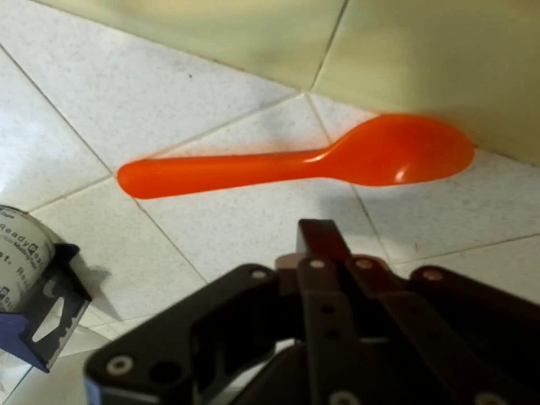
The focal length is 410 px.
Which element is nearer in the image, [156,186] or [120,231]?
[156,186]

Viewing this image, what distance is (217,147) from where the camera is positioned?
0.620ft

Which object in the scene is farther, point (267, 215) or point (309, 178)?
point (267, 215)

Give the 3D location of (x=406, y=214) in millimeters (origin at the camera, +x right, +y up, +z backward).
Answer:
(64, -6, -200)

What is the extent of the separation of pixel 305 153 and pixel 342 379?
12.0 cm

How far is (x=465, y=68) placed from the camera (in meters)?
0.150

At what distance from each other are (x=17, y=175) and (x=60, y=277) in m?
0.083

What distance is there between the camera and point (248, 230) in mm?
222

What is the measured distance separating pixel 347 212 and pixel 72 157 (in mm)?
142

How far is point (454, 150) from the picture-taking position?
0.168m

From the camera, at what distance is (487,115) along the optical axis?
0.530 ft

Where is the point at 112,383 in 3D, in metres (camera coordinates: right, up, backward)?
(-0.031, -0.035, -0.078)

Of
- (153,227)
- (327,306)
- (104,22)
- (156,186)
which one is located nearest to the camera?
(327,306)

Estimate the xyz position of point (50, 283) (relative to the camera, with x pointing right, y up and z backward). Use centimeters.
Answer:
(-14.7, -5.5, -26.6)

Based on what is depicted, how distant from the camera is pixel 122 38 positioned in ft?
0.528

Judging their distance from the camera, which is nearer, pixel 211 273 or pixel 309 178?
pixel 309 178

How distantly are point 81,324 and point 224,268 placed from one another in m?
0.155

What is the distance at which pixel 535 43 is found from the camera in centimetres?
14.2

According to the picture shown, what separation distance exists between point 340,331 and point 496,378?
2.9 cm

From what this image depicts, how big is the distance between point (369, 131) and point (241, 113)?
0.053m

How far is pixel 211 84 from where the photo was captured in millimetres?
169

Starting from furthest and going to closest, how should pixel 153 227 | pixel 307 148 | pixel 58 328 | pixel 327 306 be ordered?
pixel 58 328
pixel 153 227
pixel 307 148
pixel 327 306

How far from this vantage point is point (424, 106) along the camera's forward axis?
0.529 ft
